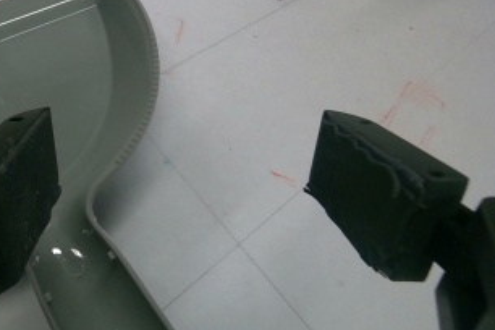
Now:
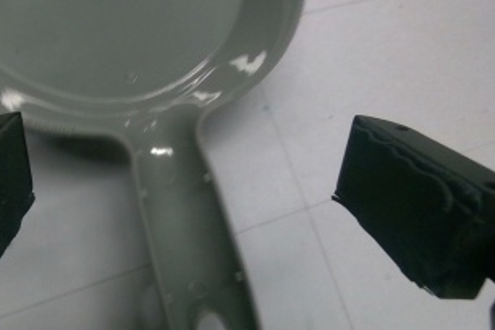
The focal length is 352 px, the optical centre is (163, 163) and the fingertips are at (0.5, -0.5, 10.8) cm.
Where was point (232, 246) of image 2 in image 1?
[162, 324]
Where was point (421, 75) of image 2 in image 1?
[295, 86]
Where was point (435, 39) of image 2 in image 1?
[295, 53]
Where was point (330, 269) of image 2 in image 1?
[285, 298]
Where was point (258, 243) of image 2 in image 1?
[202, 298]
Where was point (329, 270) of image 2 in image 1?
[284, 300]
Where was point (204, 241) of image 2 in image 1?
[134, 324]
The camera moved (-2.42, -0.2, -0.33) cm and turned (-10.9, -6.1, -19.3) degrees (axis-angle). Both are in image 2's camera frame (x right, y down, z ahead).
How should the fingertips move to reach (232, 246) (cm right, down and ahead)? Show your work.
Same point in image 1: (162, 324)
Lens distortion: small
Corrected for the turn = (162, 324) rotated by (10.9, 6.1, 19.3) degrees = (159, 247)
Shift in x = 159 - 232 = -73 px
Pixels from centre = 159 - 163 = -4 px
Depth = (focal length · move right - pixels from centre · move ahead) / shift = (352 · (-2.42) - (-4) · (-0.33)) / (-73) = (-851.84 - 1.32) / (-73) = -853.16 / (-73) = 11.7 cm
Right of the camera = (x - centre x) · depth / focal length = (232 - 163) · 11.7 / 352 = 2.3 cm
Down from the camera = (y - centre y) · depth / focal length = (246 - 163) · 11.7 / 352 = 2.8 cm
From the fingertips = (right, down, depth) - fingertips = (2.3, 2.8, 11.7) - (0.5, -0.5, 10.8) = (1.8, 3.3, 0.9) cm
Between the fingers? no
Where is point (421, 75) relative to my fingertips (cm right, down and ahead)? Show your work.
Same point in image 1: (295, 86)
Lens distortion: small
Corrected for the turn = (295, 86) rotated by (10.9, 6.1, 19.3) degrees = (379, 68)
Shift in x = 379 - 421 = -42 px
Pixels from centre = 379 - 163 = 216 px
Depth = (focal length · move right - pixels from centre · move ahead) / shift = (352 · (-2.42) - 216 · (-0.33)) / (-42) = (-851.84 - (-71.28)) / (-42) = -780.56 / (-42) = 18.6 cm
Right of the camera ≈ 13.8 cm
Down from the camera ≈ -4.7 cm
From the fingertips = (right, down, depth) - fingertips = (13.8, -4.7, 18.6) - (0.5, -0.5, 10.8) = (13.3, -4.2, 7.8) cm
Between the fingers? no
